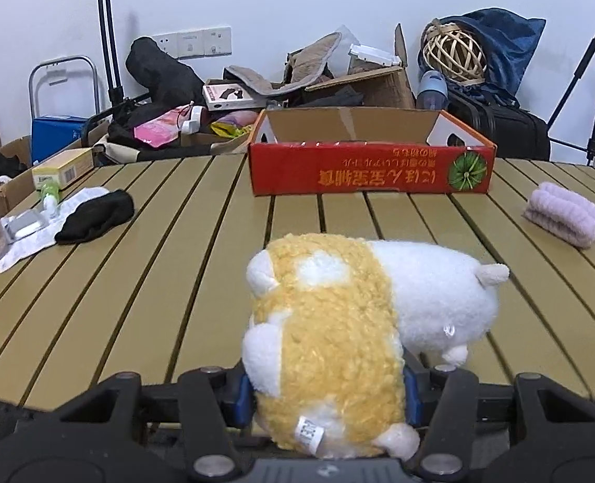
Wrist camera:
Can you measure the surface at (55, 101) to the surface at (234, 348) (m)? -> 1.339
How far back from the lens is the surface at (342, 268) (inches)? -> 5.6
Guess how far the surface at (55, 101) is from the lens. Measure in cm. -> 114.5
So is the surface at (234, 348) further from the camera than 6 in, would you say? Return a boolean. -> true
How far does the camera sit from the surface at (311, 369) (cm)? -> 10.5
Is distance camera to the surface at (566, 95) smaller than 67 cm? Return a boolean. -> false
